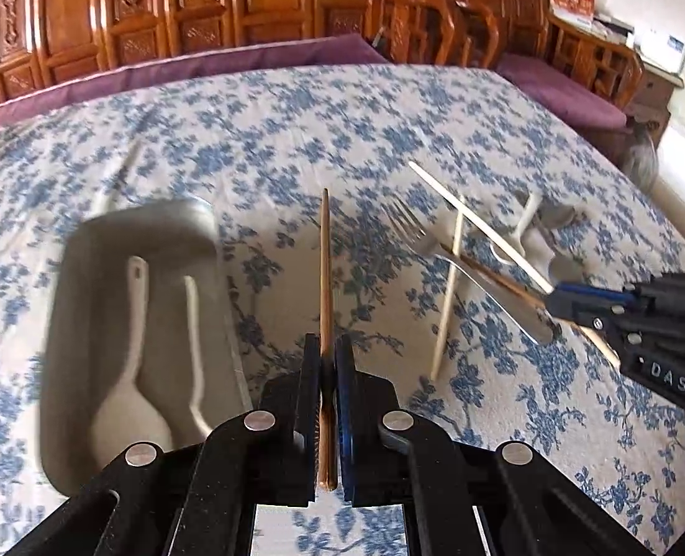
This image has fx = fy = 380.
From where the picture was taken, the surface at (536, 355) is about 26.0 cm away.
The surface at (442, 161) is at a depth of 42.3 cm.
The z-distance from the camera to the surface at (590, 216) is 38.2 cm.
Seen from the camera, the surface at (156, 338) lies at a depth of 24.6 cm.
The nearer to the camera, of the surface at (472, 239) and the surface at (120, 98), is the surface at (472, 239).
